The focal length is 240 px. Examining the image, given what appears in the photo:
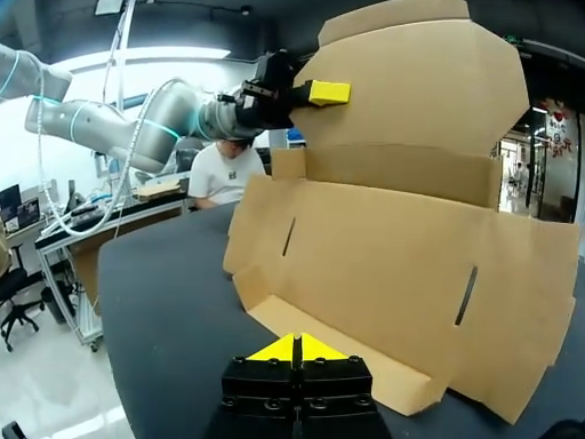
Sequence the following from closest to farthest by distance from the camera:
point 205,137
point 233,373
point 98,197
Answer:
point 233,373, point 205,137, point 98,197

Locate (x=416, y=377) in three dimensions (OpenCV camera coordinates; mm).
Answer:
(98, 121, 139)

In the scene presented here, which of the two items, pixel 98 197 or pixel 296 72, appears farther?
pixel 98 197

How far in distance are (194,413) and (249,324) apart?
0.370 feet

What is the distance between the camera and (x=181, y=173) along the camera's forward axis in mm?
2684

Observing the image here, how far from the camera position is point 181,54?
2355 millimetres

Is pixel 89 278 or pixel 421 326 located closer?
pixel 421 326

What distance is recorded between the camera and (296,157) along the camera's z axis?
267 mm

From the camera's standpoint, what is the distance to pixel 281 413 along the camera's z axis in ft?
0.18

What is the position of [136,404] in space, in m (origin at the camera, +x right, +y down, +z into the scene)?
(-0.126, 0.142, 0.117)

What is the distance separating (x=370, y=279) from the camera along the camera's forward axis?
194mm

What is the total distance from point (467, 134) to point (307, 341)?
0.601 feet

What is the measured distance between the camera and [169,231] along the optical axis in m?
0.54

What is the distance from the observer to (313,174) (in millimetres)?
269

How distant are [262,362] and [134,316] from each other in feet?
0.80

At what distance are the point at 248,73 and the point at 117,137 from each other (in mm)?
3784

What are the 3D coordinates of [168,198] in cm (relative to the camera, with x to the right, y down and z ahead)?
(-70.1, -13.3, 123.5)

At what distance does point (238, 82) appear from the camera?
10.709 feet

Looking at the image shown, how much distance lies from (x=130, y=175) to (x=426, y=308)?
3111mm

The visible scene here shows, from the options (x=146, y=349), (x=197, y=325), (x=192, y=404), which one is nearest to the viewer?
(x=192, y=404)

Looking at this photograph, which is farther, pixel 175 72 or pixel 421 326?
pixel 175 72

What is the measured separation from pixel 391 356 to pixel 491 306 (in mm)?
92

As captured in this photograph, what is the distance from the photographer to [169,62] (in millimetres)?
2454
